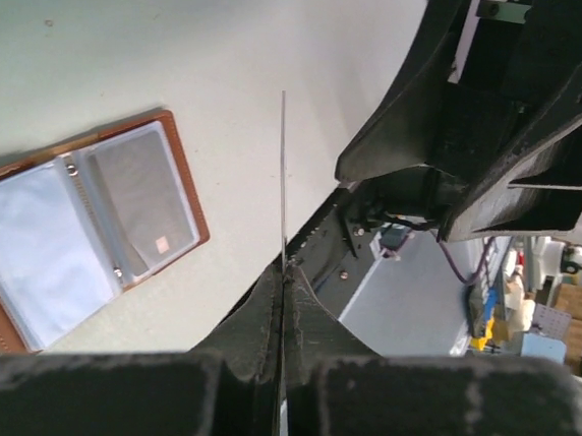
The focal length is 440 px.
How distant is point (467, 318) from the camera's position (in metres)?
0.933

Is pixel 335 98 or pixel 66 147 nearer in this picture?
pixel 66 147

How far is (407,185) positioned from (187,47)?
0.306 metres

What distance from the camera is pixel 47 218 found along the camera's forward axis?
0.246 metres

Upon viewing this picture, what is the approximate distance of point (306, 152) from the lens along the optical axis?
0.443 meters

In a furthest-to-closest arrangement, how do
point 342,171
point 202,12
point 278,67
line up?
point 278,67
point 202,12
point 342,171

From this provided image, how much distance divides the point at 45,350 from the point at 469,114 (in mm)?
275

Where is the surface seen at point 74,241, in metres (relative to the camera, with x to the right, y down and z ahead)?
(-0.129, 0.014, 0.259)

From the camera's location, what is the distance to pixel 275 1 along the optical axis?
386mm

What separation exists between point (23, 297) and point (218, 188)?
0.163 m

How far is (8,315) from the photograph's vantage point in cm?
23.2

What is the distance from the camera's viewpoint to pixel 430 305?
0.750m

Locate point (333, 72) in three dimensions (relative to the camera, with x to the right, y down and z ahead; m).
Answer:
(0.045, -0.154, 0.464)

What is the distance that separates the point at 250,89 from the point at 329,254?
203 millimetres

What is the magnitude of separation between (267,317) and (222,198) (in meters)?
0.273

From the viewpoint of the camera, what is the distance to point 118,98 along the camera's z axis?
282 millimetres

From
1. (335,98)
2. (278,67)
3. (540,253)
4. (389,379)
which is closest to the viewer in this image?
(389,379)

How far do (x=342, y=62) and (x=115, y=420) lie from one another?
48.7 centimetres

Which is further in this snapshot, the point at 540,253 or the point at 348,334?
the point at 540,253

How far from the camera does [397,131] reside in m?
0.233

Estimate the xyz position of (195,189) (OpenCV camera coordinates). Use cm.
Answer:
(-7.2, -2.2, 33.3)

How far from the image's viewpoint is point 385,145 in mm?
232

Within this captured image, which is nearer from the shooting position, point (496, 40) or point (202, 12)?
point (496, 40)
